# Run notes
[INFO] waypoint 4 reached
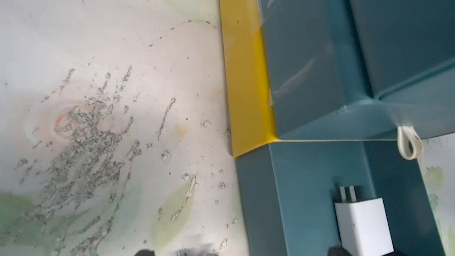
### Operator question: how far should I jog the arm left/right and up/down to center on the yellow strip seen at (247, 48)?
0.5cm right and 3.7cm up

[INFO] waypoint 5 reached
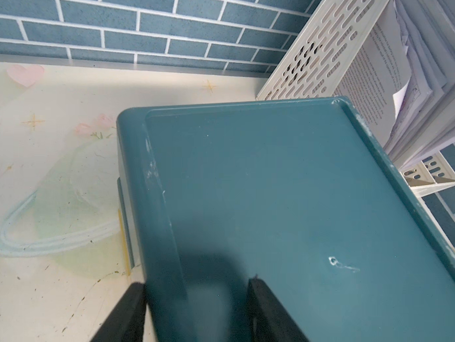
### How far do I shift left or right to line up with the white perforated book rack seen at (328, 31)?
19.8cm right

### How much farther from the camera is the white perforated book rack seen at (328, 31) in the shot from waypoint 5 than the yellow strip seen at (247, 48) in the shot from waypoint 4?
12.3cm

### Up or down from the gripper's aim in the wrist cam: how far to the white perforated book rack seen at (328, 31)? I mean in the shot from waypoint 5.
9.3cm up

